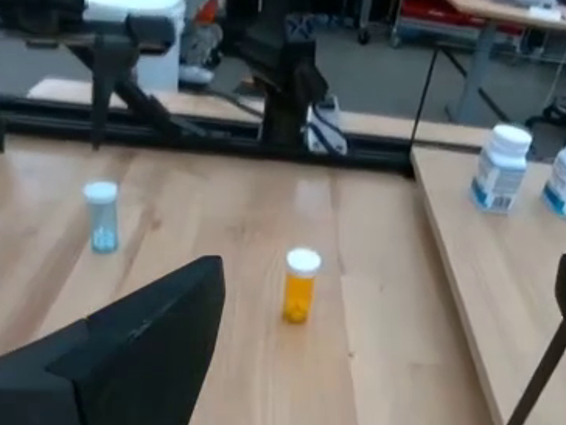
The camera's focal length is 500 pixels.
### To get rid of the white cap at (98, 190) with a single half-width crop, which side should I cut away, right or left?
Left.

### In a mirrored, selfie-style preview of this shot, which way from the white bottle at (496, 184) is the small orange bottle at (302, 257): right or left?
Right.

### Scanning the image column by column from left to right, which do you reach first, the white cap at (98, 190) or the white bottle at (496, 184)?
The white cap.

